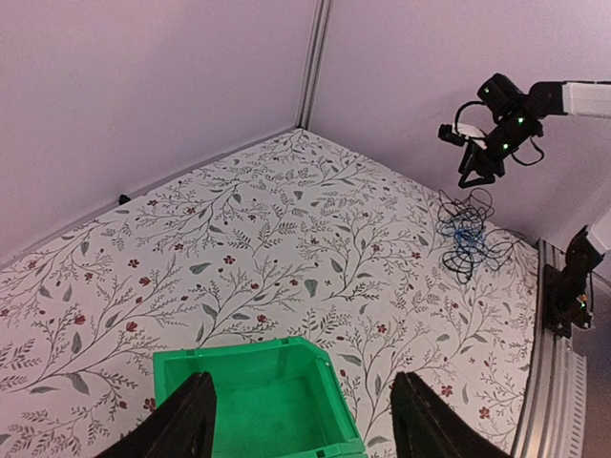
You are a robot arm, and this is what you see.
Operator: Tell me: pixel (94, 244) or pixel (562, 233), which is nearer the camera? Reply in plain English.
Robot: In this photo, of pixel (94, 244) and pixel (562, 233), the one closer to the camera is pixel (94, 244).
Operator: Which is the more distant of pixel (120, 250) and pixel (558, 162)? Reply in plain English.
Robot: Of pixel (120, 250) and pixel (558, 162), the one with the larger depth is pixel (558, 162).
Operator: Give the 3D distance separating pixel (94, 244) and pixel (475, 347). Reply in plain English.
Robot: From pixel (94, 244) to pixel (475, 347) it is 59.5 cm.
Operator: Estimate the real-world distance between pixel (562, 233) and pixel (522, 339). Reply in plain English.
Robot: Taking depth into account, pixel (562, 233) and pixel (522, 339) are 38.7 cm apart.
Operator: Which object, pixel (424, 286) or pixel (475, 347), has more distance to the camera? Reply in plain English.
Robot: Measured from the camera, the farther of pixel (424, 286) and pixel (475, 347) is pixel (424, 286).
